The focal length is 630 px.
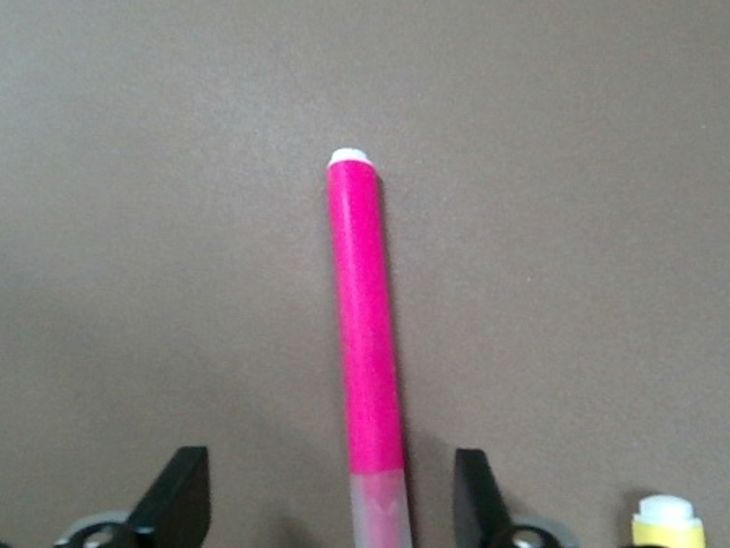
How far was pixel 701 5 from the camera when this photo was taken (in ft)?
0.630

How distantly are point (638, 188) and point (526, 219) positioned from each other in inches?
1.30

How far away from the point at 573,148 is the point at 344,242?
0.247ft

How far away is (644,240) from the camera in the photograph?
177mm

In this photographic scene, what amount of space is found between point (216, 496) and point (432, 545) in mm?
66

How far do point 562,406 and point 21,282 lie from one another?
19.2 cm

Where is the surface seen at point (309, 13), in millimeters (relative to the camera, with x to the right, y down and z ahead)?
(-21, -96, 231)

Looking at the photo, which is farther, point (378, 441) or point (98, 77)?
point (98, 77)

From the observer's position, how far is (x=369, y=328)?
7.10 inches

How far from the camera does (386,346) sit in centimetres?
18.1

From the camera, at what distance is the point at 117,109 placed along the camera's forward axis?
242 mm

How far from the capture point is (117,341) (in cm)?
21.3

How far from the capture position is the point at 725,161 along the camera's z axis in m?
0.177

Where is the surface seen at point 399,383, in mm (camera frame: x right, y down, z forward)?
(10, 32, 185)

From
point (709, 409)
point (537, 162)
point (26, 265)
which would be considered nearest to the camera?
point (709, 409)

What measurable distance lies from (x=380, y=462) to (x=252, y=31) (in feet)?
0.536

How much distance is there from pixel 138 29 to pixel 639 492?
241 millimetres

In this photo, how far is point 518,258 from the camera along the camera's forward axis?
0.185 metres

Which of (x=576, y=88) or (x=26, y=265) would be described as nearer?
(x=576, y=88)

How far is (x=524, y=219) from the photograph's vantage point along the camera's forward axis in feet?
0.617

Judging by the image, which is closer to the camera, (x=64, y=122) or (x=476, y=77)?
(x=476, y=77)

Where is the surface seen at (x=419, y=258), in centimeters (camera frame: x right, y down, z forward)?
(1.7, -0.5, 19.4)

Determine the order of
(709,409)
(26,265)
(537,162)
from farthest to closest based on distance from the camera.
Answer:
(26,265) > (537,162) > (709,409)
